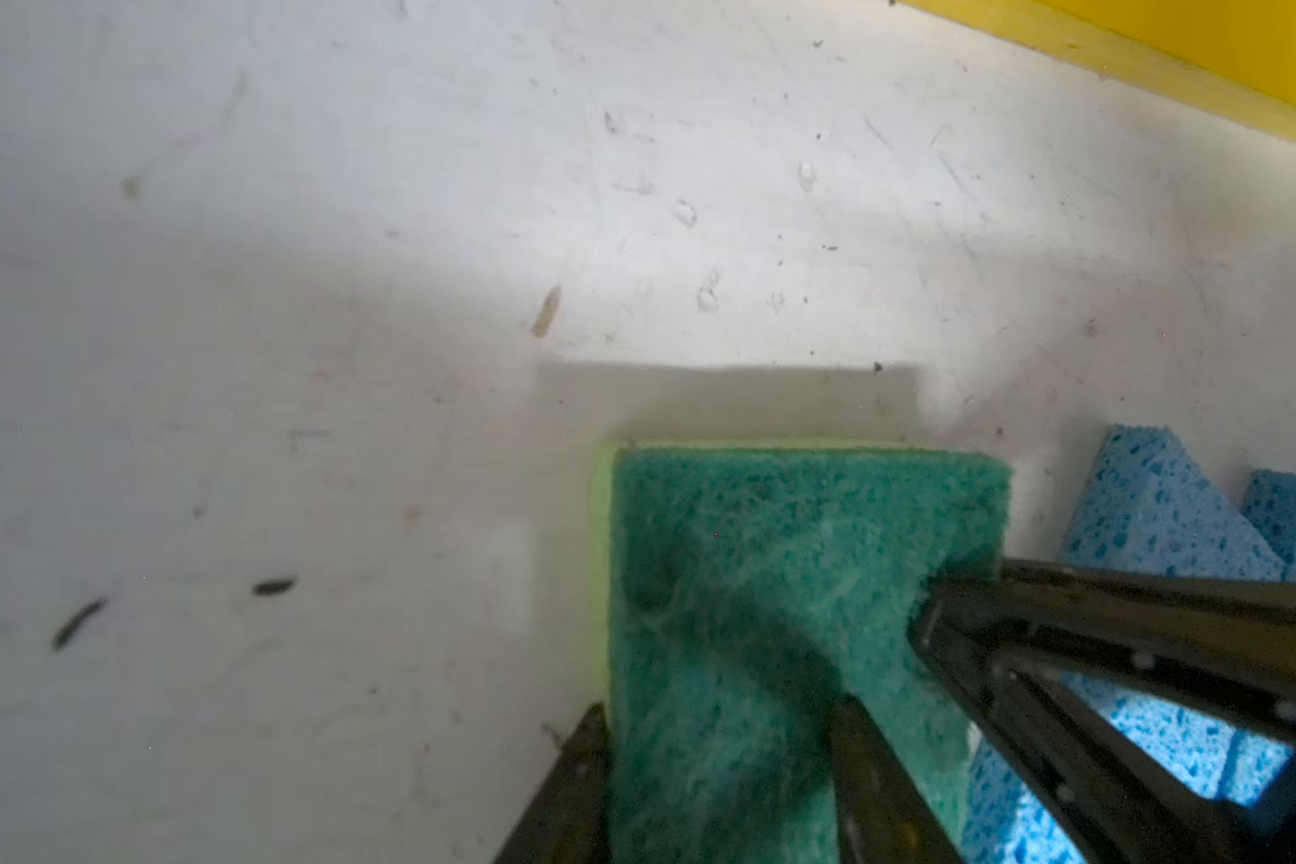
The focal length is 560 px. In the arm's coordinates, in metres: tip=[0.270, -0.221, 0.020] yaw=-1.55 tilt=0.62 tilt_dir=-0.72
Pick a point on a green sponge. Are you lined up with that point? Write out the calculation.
Green sponge: pixel (778, 554)
Spot straight below the gripper: (717, 727)
Offset right in the picture ≈ 0.007 m
Offset up in the picture ≈ 0.028 m
Picture right, in the arm's axes = (cos(yaw), sin(yaw)) = (cos(-1.55), sin(-1.55)) = (0.021, -1.000)
Picture up, in the arm's axes = (-sin(yaw), cos(yaw)) = (1.000, 0.021)
Move = offset right × picture right + offset up × picture up = 0.007 × (0.021, -1.000) + 0.028 × (1.000, 0.021) = (0.028, -0.006) m
New position = tip + move = (0.270, -0.221) + (0.028, -0.006) = (0.298, -0.227) m
Length of the move = √(0.028² + (-0.006)²) = 0.029 m
Lined up (within 0.02 m)? 0.029 ≥ 0.02, so no
